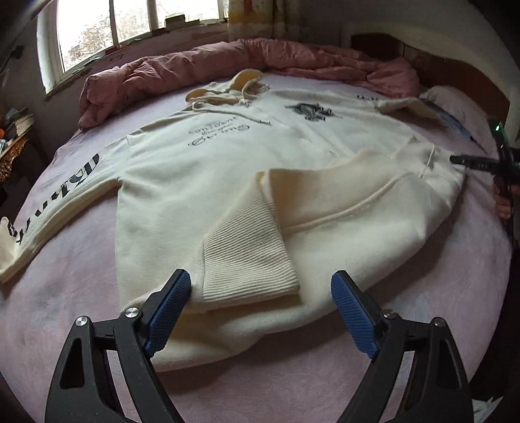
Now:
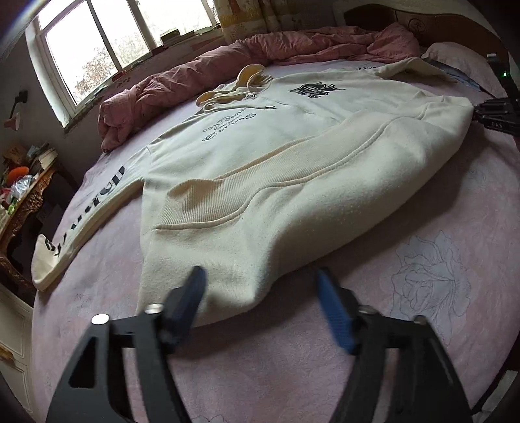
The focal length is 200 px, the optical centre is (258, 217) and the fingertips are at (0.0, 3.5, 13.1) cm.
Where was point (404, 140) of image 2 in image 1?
[411, 204]
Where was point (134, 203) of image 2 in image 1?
[106, 206]
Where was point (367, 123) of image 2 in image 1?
[374, 171]
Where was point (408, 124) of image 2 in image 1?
[416, 186]
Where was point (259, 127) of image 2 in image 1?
[252, 144]
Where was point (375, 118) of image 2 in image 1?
[384, 168]
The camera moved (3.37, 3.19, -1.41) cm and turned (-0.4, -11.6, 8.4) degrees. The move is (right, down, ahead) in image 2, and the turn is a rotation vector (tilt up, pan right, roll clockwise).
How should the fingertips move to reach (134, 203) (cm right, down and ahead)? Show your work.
Same point in image 1: (106, 206)
Lens distortion: too large to triangulate
Depth by eye ≈ 27.6 cm
Right of the camera ≈ -20.0 cm
Down from the camera ≈ -2.2 cm
From the fingertips = (right, down, depth) - fingertips = (-20.0, -2.2, 27.6) - (0.0, 3.5, 13.1) = (-20.0, -5.7, 14.5) cm
If I closed now, would that point be between the fingertips? no
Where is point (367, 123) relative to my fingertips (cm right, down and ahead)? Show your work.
Same point in image 1: (374, 171)
Lens distortion: too large to triangulate
Depth by eye ≈ 18.0 cm
Right of the camera ≈ 12.0 cm
Down from the camera ≈ -10.4 cm
From the fingertips = (right, down, depth) - fingertips = (12.0, -10.4, 18.0) - (0.0, 3.5, 13.1) = (12.0, -13.9, 4.9) cm
If I closed now, would that point be between the fingertips? no
